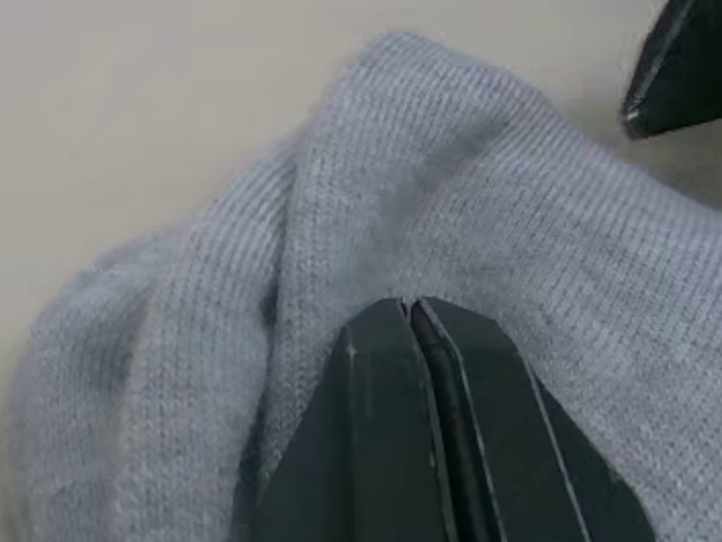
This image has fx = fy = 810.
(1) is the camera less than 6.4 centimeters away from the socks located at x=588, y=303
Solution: no
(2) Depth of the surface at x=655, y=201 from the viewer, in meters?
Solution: 0.114 meters
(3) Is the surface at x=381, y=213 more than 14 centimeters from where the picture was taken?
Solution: no
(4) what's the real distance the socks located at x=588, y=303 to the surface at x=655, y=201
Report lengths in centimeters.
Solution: 2.2 centimeters
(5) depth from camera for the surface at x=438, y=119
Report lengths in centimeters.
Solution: 11.3 centimeters
